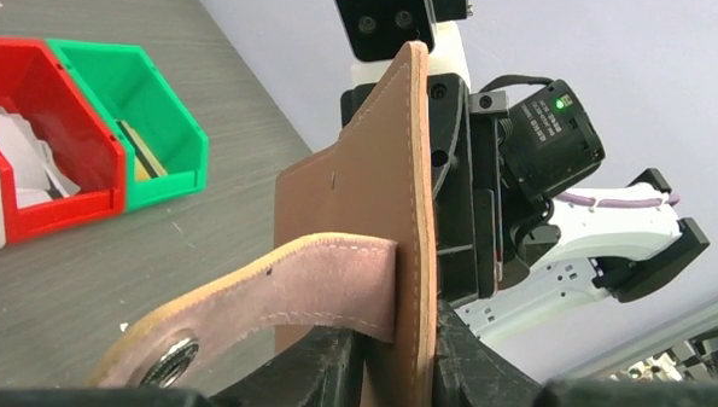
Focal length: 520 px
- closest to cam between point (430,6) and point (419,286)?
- Point (419,286)
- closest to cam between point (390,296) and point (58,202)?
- Point (390,296)
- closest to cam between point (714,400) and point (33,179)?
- Point (714,400)
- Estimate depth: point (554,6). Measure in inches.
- 30.7 inches
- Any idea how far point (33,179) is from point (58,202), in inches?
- 2.3 inches
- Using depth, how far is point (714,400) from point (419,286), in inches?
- 3.0 inches
